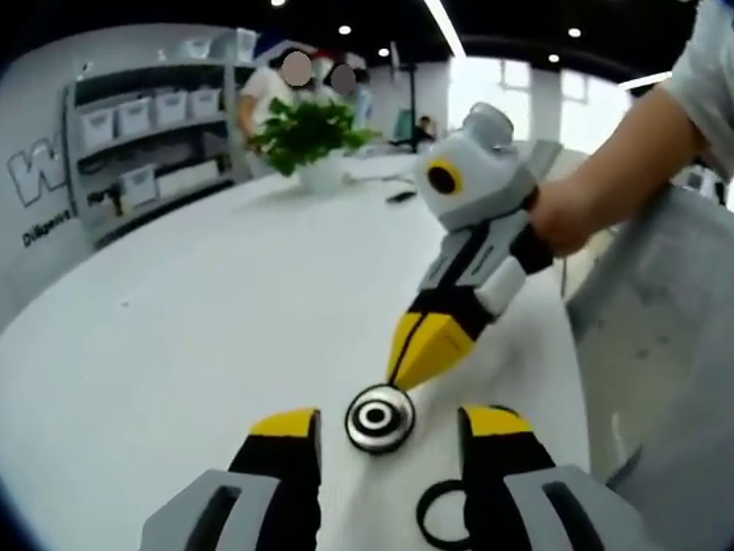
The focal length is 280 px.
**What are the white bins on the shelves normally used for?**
Storing things

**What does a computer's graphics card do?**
It processes and produces the images shown on the screen.

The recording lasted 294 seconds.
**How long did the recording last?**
294 seconds

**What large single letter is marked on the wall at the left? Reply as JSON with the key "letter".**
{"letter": "W"}

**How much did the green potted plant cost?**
Can't tell from the photo.

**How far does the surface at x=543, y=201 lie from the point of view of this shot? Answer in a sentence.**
The estimated depth of the surface at x=543, y=201 from the camera is 17.4cm.

